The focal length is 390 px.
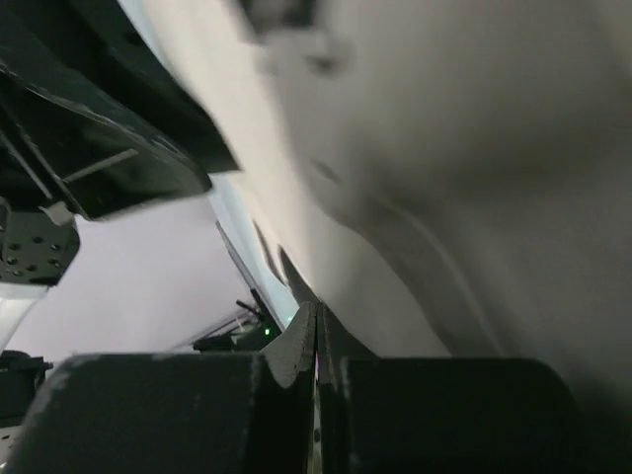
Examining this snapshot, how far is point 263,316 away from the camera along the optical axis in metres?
0.649

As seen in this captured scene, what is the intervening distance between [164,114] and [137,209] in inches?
1.99

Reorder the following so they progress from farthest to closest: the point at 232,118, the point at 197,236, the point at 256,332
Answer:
the point at 197,236 → the point at 256,332 → the point at 232,118

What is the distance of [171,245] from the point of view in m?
0.819

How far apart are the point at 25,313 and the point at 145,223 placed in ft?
1.528

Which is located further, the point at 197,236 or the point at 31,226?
the point at 197,236

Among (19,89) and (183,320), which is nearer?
(19,89)

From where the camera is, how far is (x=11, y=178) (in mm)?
241

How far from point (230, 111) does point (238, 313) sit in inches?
36.90

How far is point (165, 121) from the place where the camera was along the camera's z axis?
17.2 centimetres

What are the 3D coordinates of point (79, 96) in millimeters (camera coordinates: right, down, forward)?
(-98, -63, 155)

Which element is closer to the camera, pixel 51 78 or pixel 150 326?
pixel 51 78

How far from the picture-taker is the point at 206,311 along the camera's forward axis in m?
0.987

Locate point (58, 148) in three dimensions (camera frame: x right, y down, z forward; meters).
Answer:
(-0.119, -0.046, 0.172)

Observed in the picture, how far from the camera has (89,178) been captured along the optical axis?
0.180 m

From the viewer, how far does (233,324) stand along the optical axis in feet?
3.231

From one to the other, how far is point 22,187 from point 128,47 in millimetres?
136

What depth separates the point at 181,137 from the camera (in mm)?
171

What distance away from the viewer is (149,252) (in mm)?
801

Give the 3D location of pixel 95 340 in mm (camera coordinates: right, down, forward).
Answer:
(-497, 213, 850)

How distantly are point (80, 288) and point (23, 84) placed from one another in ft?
2.366

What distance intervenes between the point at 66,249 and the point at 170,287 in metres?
0.625

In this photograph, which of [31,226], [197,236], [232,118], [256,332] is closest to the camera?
[232,118]
